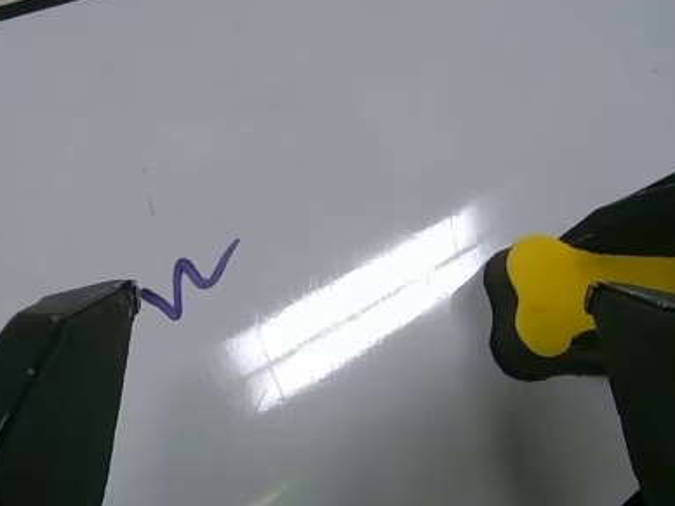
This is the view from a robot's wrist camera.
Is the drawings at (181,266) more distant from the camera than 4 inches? yes
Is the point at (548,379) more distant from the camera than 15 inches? no
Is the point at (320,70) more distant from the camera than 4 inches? yes
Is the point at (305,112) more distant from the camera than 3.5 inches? yes
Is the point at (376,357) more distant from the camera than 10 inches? no
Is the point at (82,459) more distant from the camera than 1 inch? yes
